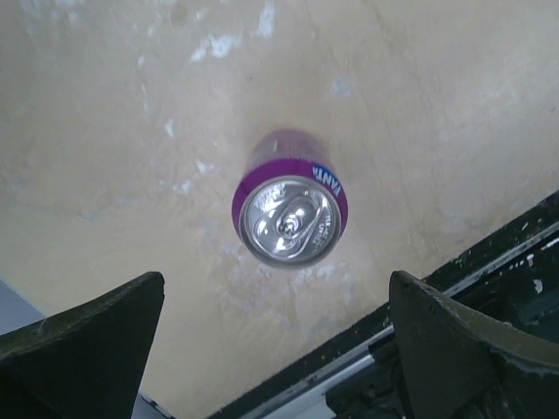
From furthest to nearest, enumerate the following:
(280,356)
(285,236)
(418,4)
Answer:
(280,356)
(418,4)
(285,236)

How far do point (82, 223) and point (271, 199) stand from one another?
0.704 feet

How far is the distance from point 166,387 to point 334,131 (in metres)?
0.31

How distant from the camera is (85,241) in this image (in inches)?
13.36

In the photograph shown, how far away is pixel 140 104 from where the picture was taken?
297 millimetres

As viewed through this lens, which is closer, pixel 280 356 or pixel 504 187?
pixel 504 187

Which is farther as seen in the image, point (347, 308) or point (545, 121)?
point (347, 308)

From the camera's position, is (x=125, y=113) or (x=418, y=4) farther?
(x=125, y=113)

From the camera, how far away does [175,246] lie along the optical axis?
33.7 cm

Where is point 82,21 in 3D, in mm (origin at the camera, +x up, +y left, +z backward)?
(134, 141, -279)

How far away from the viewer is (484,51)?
0.27 m

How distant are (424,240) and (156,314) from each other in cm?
25.2

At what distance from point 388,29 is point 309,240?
173mm

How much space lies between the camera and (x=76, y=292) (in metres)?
0.36

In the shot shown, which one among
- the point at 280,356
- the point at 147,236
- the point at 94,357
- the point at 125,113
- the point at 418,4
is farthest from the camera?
the point at 280,356

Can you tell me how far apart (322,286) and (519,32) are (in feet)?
0.83

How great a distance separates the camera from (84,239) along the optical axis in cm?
33.9

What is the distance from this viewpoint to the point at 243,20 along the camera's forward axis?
0.897 ft

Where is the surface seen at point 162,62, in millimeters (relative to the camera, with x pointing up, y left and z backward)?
(109, 86, -285)

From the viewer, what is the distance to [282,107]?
293 millimetres

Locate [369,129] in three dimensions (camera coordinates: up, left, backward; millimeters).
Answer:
(63, -71, -296)

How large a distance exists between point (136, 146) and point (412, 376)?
0.877ft

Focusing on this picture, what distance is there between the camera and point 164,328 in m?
0.37
